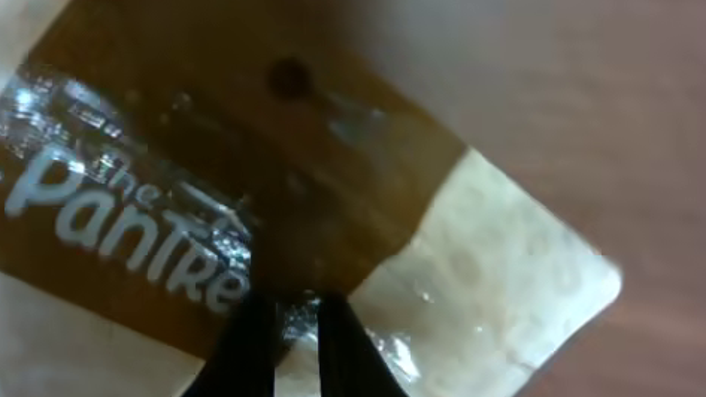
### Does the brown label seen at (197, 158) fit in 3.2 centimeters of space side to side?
nope

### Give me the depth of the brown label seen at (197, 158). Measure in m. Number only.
0.090

